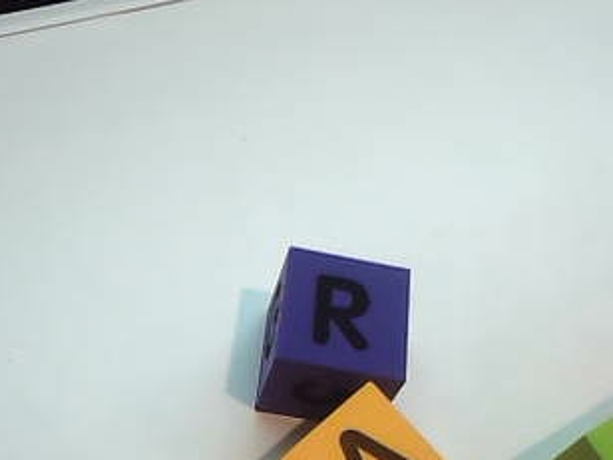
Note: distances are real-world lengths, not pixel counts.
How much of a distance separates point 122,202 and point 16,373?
0.304 feet

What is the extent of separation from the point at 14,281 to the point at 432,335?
0.595ft

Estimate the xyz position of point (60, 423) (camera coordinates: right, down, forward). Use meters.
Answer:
(-0.094, 0.074, 0.346)

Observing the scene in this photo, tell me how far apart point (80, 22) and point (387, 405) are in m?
0.26

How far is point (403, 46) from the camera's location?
0.50 metres

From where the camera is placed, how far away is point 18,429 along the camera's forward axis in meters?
0.34

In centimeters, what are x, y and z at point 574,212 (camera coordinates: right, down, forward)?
(13.6, -0.9, 46.0)

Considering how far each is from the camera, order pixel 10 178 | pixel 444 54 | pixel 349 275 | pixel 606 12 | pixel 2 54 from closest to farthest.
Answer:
1. pixel 349 275
2. pixel 10 178
3. pixel 2 54
4. pixel 444 54
5. pixel 606 12

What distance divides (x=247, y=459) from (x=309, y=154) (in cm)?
16.0

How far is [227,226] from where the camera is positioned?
0.41 m

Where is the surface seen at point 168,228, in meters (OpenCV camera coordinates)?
(-0.062, -0.001, 0.405)

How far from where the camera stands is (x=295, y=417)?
14.40 inches

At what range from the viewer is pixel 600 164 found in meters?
0.48

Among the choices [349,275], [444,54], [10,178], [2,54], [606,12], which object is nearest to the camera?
[349,275]

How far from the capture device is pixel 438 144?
467 millimetres

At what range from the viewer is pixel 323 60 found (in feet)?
1.59

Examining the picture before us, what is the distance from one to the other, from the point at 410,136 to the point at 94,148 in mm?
159

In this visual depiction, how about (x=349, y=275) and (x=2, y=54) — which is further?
(x=2, y=54)

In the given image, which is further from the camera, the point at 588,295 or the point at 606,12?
the point at 606,12

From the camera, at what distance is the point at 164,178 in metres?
0.42

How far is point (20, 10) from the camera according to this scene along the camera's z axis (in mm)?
458

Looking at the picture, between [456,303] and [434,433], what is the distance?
0.07 metres

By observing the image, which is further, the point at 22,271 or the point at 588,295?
the point at 588,295
